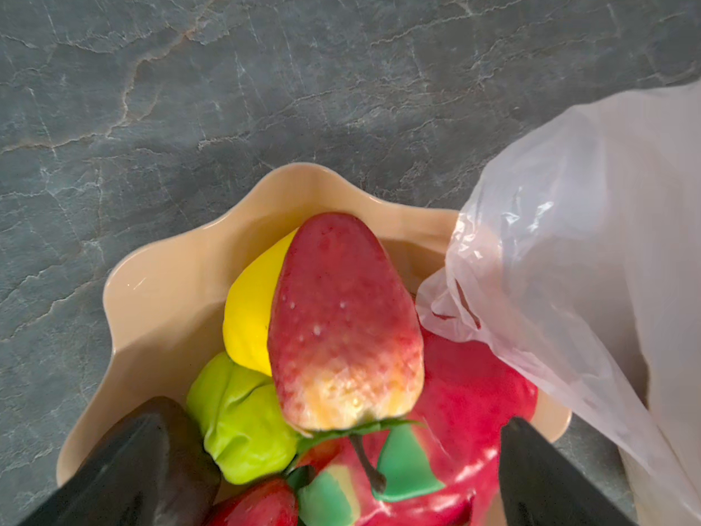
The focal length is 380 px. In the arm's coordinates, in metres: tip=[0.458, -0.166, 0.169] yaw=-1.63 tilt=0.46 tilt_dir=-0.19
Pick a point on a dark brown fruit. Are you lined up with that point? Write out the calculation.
Dark brown fruit: pixel (179, 461)
Spot straight below the gripper: (319, 399)
Error right in the picture ≈ -0.060 m
Error up in the picture ≈ -0.050 m
Picture right, in the arm's axes = (cos(yaw), sin(yaw)) = (cos(-1.63), sin(-1.63)) = (-0.059, -0.998)
Picture up, in the arm's axes = (-sin(yaw), cos(yaw)) = (0.998, -0.059)
Move = error right × picture right + error up × picture up = -0.060 × (-0.059, -0.998) + (-0.050) × (0.998, -0.059) = (-0.046, 0.063) m
Goal = tip + move = (0.458, -0.166) + (-0.046, 0.063) = (0.412, -0.103) m
Length of the move = √((-0.046)² + 0.063²) = 0.078 m
Lined up (within 0.02 m)? 0.078 ≥ 0.02, so no
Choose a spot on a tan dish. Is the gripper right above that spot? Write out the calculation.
Tan dish: pixel (156, 297)
Spot straight below the gripper: (319, 399)
Error right in the picture ≈ -0.080 m
Error up in the picture ≈ 0.015 m
Picture right, in the arm's axes = (cos(yaw), sin(yaw)) = (cos(-1.63), sin(-1.63)) = (-0.059, -0.998)
Picture up, in the arm's axes = (-sin(yaw), cos(yaw)) = (0.998, -0.059)
Move = error right × picture right + error up × picture up = -0.080 × (-0.059, -0.998) + 0.015 × (0.998, -0.059) = (0.020, 0.079) m
Goal = tip + move = (0.458, -0.166) + (0.020, 0.079) = (0.478, -0.087) m
Length of the move = √(0.020² + 0.079²) = 0.081 m
Lined up (within 0.02 m)? 0.081 ≥ 0.02, so no
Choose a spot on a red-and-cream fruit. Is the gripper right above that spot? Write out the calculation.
Red-and-cream fruit: pixel (342, 327)
Spot straight below the gripper: (319, 399)
Error right in the picture ≈ 0.008 m
Error up in the picture ≈ 0.019 m
Picture right, in the arm's axes = (cos(yaw), sin(yaw)) = (cos(-1.63), sin(-1.63)) = (-0.059, -0.998)
Picture up, in the arm's axes = (-sin(yaw), cos(yaw)) = (0.998, -0.059)
Move = error right × picture right + error up × picture up = 0.008 × (-0.059, -0.998) + 0.019 × (0.998, -0.059) = (0.018, -0.009) m
Goal = tip + move = (0.458, -0.166) + (0.018, -0.009) = (0.476, -0.175) m
Length of the move = √(0.018² + (-0.009)²) = 0.02012 m
Lined up (within 0.02 m)? 0.02012 ≥ 0.02, so no
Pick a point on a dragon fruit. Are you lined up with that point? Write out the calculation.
Dragon fruit: pixel (470, 426)
Spot straight below the gripper: (319, 399)
Error right in the picture ≈ 0.063 m
Error up in the picture ≈ -0.025 m
Picture right, in the arm's axes = (cos(yaw), sin(yaw)) = (cos(-1.63), sin(-1.63)) = (-0.059, -0.998)
Picture up, in the arm's axes = (-sin(yaw), cos(yaw)) = (0.998, -0.059)
Move = error right × picture right + error up × picture up = 0.063 × (-0.059, -0.998) + (-0.025) × (0.998, -0.059) = (-0.029, -0.061) m
Goal = tip + move = (0.458, -0.166) + (-0.029, -0.061) = (0.429, -0.227) m
Length of the move = √((-0.029)² + (-0.061)²) = 0.068 m
Lined up (within 0.02 m)? 0.068 ≥ 0.02, so no
